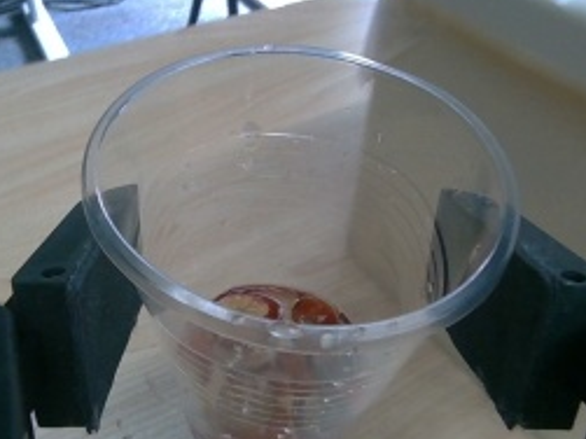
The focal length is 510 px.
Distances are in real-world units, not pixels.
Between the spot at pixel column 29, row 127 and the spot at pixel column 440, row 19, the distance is 0.255m.
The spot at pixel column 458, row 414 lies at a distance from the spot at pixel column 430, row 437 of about 0.016m.
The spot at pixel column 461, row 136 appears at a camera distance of 0.098m.
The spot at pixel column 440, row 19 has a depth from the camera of 0.148m.
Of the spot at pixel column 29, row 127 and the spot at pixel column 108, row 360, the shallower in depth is the spot at pixel column 108, row 360.
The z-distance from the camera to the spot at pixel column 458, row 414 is 0.202m.
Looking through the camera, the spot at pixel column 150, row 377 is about 0.198m away.
